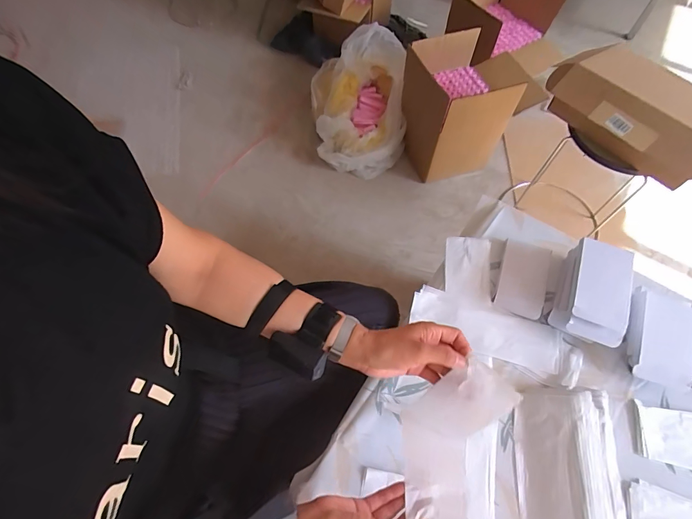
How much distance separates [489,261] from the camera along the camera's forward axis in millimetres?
742

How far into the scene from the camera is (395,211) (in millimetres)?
1343

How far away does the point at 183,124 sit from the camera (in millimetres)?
1691

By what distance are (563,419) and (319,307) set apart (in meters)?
0.427

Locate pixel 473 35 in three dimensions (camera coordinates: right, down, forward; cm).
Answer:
(41.8, -73.7, 121.3)

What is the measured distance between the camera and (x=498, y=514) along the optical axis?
548mm

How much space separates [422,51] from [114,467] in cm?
139.0

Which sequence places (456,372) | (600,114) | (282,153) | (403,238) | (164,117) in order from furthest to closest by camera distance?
(164,117)
(282,153)
(403,238)
(600,114)
(456,372)

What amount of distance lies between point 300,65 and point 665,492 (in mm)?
1817

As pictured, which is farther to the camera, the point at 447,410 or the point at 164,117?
the point at 164,117

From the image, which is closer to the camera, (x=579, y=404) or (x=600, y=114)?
(x=579, y=404)

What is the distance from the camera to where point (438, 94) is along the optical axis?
1091mm

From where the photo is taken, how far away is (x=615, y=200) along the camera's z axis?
133.2 cm

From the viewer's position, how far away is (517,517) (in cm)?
54.7

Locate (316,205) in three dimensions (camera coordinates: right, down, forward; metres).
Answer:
(-0.106, -0.195, 1.341)

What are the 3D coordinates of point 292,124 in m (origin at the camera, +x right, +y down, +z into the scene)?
(-0.216, -0.550, 1.504)

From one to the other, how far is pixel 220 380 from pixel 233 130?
138.5 cm

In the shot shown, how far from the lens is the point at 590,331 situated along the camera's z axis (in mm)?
617

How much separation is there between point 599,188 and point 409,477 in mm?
1313

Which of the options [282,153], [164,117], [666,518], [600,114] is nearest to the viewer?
[666,518]

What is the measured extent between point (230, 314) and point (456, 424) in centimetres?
31.8

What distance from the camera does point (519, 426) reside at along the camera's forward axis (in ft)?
1.959

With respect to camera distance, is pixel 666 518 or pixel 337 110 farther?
pixel 337 110
